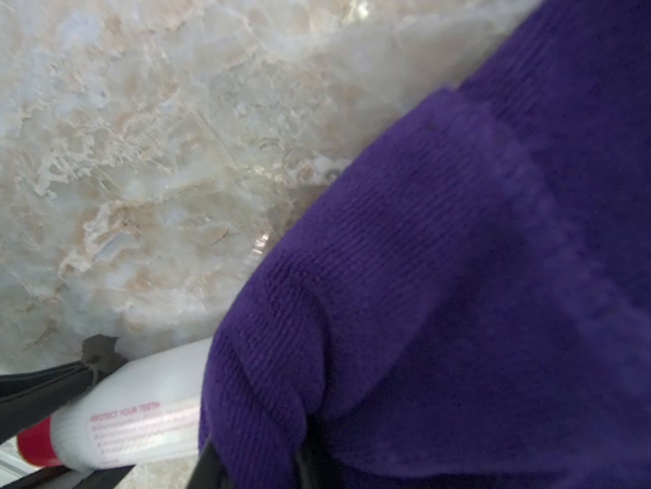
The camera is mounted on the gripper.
[INFO] point-to-point distance the tube near (133, 416)–the surface at (330, 460) (mm): 73
[INFO] the tube near (133, 416) depth from viewpoint (mm): 107
[INFO] the red cap near (34, 444) camera depth (mm): 112
[INFO] the surface at (160, 86) to the red cap near (34, 444) dist (mm): 133
